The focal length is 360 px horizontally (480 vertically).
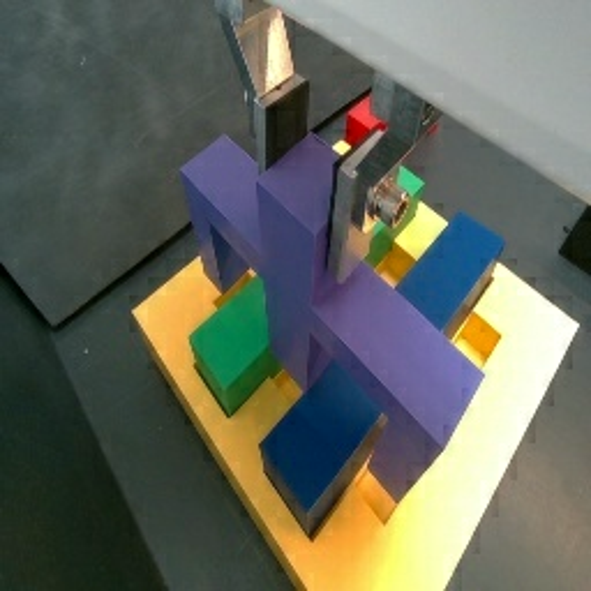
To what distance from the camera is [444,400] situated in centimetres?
13.3

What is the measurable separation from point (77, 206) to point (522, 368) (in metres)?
0.368

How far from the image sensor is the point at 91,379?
299 millimetres

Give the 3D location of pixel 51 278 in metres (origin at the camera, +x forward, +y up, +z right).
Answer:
(0.312, 0.013, -0.206)

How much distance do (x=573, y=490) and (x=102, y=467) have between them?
33.6cm

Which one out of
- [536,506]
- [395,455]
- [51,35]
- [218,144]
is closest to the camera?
[395,455]

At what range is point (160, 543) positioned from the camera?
242 mm

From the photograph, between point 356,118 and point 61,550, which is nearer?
point 61,550

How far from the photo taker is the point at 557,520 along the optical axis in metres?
0.247

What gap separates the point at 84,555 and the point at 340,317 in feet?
0.525

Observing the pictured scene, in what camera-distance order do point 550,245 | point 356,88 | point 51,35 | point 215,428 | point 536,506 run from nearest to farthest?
1. point 215,428
2. point 536,506
3. point 51,35
4. point 550,245
5. point 356,88

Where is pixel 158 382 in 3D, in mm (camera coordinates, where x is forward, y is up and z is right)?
(297, -52, -107)

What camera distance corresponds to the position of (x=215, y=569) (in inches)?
9.22

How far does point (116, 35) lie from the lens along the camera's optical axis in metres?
0.331

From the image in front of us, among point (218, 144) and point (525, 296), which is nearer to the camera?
point (218, 144)

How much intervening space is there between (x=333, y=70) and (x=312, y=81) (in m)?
0.036

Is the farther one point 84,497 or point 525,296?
point 525,296

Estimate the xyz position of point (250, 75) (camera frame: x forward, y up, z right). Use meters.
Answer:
(0.123, 0.057, -0.013)

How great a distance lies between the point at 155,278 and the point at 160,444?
12.7 cm

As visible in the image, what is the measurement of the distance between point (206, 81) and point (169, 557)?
328mm

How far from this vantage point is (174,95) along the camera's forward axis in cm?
35.8

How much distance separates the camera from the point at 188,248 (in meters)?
0.366

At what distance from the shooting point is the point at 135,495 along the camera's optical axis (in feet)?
0.840
